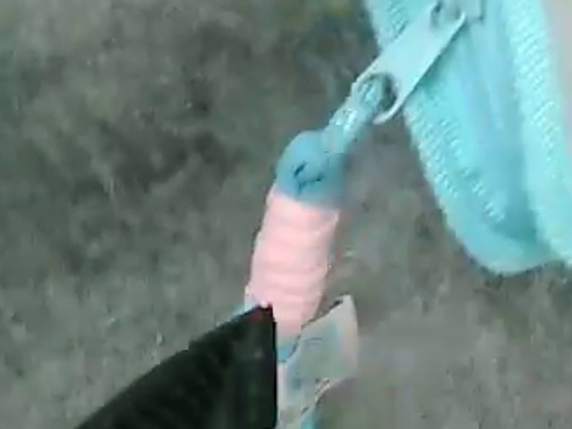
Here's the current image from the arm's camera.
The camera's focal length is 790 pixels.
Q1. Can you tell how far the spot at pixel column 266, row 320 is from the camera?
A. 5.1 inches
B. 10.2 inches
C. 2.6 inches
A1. A

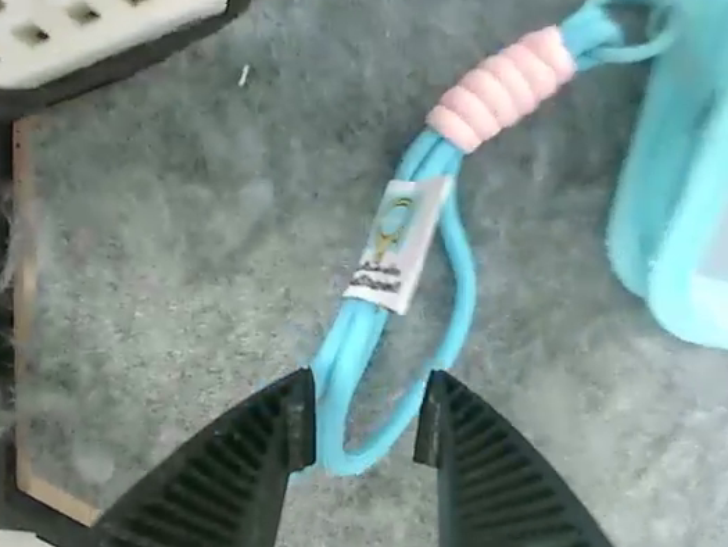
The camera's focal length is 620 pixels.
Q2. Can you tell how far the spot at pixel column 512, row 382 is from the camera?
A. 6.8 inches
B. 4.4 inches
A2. A

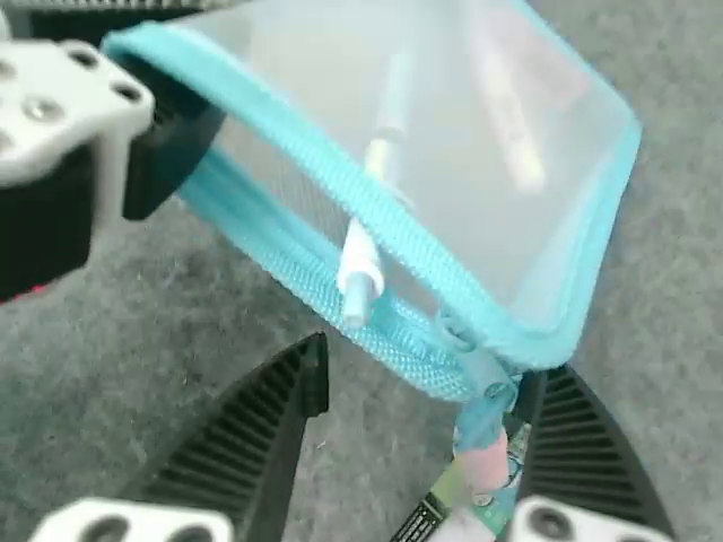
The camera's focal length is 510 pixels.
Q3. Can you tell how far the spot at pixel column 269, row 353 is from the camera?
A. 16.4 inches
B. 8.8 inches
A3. B

